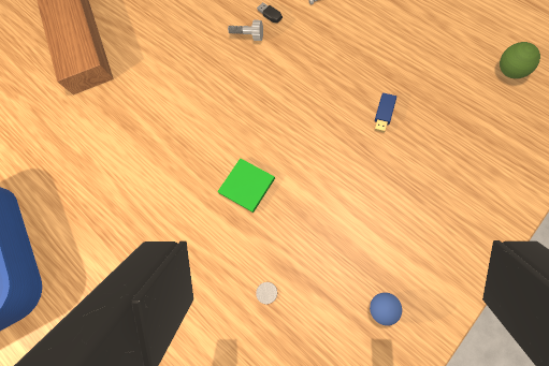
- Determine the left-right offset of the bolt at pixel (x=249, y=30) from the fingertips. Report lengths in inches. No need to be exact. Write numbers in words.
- Left: three inches
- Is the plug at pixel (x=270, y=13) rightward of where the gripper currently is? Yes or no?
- No
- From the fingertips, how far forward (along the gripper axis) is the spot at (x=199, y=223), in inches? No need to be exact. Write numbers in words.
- Nine inches
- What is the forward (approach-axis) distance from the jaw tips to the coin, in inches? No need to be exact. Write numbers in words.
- Seven inches
